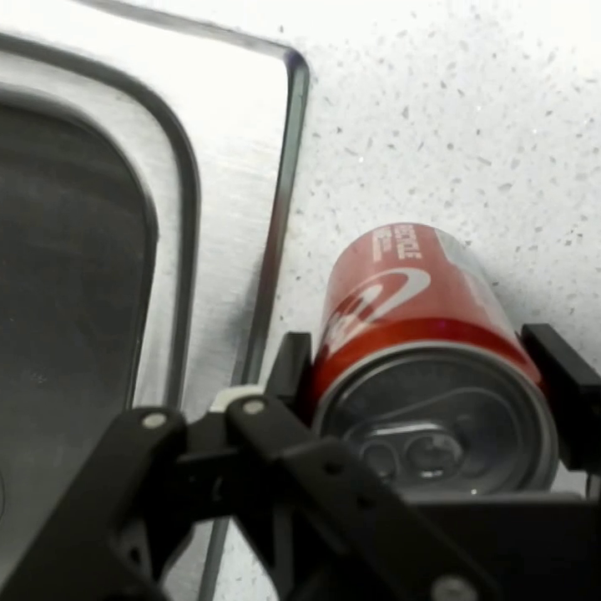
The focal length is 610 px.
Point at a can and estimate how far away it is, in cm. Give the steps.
Pixel: (425, 382)
Edge pixels: (312, 373), (524, 350)
Span in pixels = sqrt((524 - 312)^2 + (373 - 350)^2) = 213 px
Real span: about 4.8 cm
Depth = focal length * real span / span in pixels = 610 * 4.8 / 213 = 13.7 cm
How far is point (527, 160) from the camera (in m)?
0.215
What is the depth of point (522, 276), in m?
0.225
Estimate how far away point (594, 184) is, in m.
0.214
